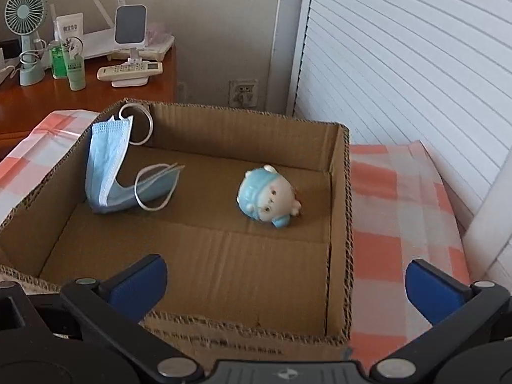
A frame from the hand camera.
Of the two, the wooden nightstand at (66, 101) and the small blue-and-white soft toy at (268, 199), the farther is the wooden nightstand.
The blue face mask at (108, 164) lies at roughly 30 cm from the camera.
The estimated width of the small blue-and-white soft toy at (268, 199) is 6 cm.
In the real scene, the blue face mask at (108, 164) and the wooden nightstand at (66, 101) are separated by 43 cm, point to point.
